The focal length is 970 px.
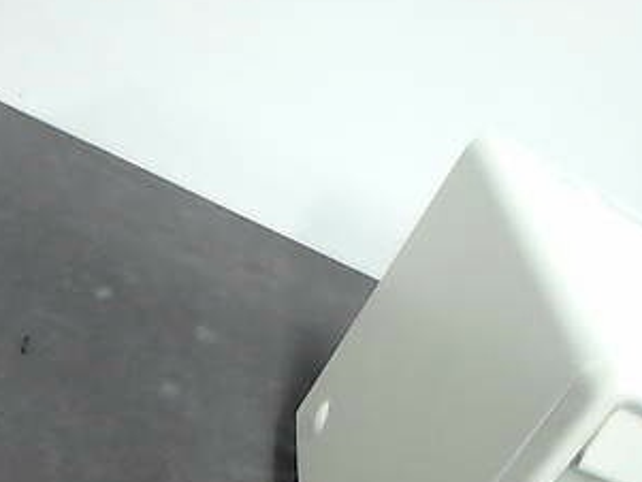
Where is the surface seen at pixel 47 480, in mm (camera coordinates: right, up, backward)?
(-119, -105, -424)

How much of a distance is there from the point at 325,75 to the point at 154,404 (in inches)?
12.40

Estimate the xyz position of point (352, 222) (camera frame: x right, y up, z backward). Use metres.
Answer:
(0.026, 0.015, -0.783)

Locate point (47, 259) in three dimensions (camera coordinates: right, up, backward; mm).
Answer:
(-160, -11, -583)

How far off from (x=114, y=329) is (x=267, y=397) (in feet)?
0.317

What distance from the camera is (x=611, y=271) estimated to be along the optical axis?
33.9 cm

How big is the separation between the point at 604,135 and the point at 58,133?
0.416m

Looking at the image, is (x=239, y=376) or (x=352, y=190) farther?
(x=352, y=190)

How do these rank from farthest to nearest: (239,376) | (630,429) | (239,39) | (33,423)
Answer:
(239,39)
(239,376)
(33,423)
(630,429)

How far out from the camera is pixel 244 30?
71.3 centimetres

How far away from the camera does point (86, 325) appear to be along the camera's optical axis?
54.4 cm

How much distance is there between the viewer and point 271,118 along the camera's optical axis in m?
0.742

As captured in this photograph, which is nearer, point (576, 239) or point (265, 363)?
point (576, 239)

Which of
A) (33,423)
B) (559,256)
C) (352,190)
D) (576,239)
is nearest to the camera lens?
(559,256)

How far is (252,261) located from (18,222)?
0.587ft

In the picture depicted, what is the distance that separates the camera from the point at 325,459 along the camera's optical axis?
0.434 meters

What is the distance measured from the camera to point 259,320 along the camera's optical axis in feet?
2.117

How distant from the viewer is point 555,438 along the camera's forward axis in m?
0.269

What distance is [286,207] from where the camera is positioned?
0.775 m

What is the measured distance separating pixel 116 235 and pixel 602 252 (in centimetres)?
37.8

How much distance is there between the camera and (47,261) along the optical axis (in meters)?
0.580

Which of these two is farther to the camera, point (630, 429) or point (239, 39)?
point (239, 39)

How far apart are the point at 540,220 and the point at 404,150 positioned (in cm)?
40.5
